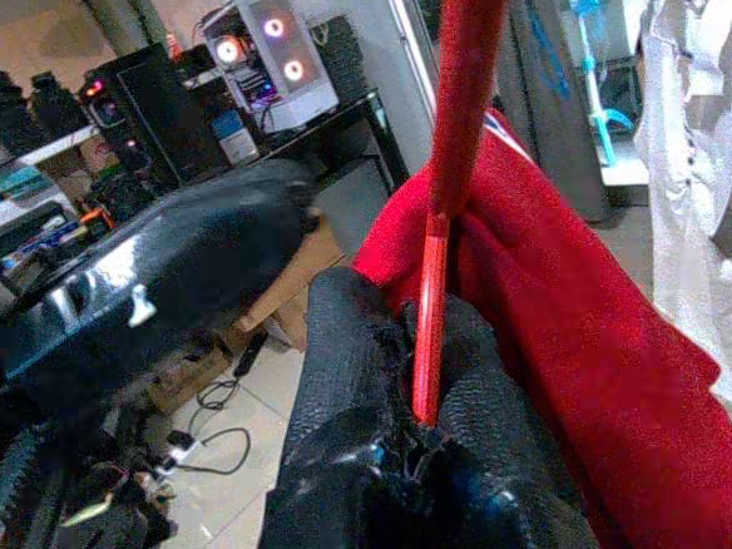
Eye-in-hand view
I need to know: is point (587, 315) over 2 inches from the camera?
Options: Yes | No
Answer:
Yes
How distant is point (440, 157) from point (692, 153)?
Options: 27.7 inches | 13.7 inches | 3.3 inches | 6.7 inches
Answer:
27.7 inches
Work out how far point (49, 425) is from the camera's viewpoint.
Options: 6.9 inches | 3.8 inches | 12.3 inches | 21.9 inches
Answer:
3.8 inches
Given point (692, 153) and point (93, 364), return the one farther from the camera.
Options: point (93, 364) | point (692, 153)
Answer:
point (692, 153)
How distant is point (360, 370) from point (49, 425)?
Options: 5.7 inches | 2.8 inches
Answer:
2.8 inches
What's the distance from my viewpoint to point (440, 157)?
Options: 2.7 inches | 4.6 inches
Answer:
2.7 inches
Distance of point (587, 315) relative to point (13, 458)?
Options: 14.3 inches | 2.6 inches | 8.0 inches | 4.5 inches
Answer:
4.5 inches
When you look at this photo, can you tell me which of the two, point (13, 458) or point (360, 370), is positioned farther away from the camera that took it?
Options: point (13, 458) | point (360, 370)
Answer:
point (13, 458)
